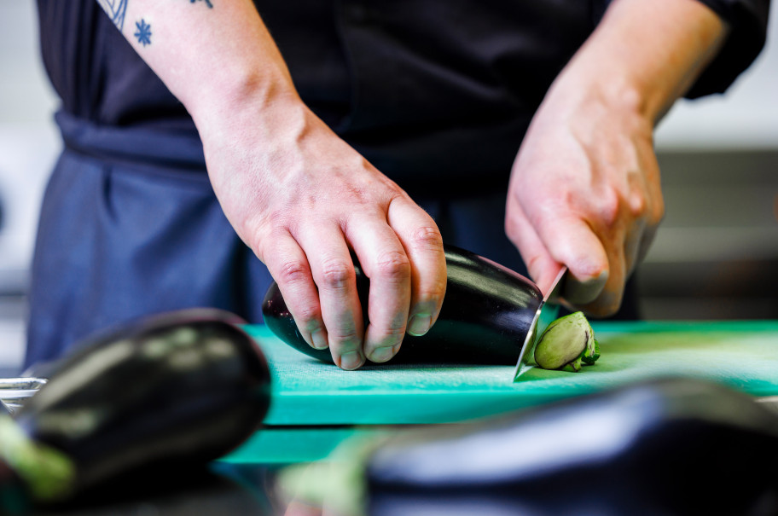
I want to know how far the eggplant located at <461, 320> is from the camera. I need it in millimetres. 655
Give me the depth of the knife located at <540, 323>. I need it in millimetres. 639
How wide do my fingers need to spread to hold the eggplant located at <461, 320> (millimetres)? 70
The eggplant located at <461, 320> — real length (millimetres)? 164
